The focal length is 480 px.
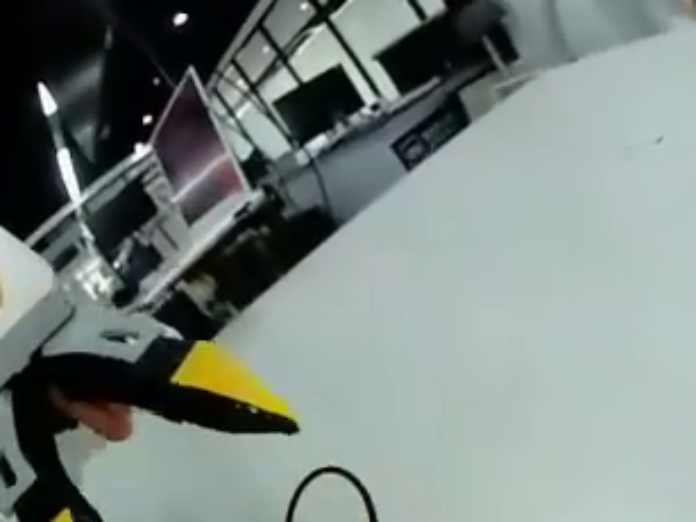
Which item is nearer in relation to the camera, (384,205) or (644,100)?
(644,100)

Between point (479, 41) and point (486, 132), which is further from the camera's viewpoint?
point (479, 41)

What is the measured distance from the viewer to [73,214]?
181.14 inches

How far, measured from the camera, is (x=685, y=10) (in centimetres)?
82.1

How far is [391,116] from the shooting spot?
2.18 m

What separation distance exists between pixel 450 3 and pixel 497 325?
236.0cm

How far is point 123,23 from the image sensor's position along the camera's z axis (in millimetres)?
528

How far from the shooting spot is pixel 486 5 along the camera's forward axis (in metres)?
2.06

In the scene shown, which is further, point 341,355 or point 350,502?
point 341,355

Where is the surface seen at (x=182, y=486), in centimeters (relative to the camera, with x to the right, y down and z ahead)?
(-13.0, 17.2, 32.5)

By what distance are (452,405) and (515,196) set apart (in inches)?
10.36

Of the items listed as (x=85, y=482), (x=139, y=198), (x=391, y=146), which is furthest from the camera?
(x=139, y=198)

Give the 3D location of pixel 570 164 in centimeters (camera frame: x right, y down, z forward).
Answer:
(21.7, -9.8, 42.9)

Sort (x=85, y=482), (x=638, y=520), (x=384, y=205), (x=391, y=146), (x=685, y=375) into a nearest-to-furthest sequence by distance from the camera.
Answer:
(x=638, y=520), (x=685, y=375), (x=85, y=482), (x=384, y=205), (x=391, y=146)

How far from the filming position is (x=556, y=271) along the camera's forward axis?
287mm

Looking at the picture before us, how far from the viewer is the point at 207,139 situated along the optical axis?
759 mm

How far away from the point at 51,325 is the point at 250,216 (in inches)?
24.38

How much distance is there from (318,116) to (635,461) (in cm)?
272.2

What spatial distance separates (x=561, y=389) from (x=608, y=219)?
0.16 meters

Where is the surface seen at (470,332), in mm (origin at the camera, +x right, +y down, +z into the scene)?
(76, 44, 288)

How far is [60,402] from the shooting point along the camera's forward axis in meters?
0.19

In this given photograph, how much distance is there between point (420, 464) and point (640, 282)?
0.15 meters

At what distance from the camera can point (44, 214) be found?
4.47m
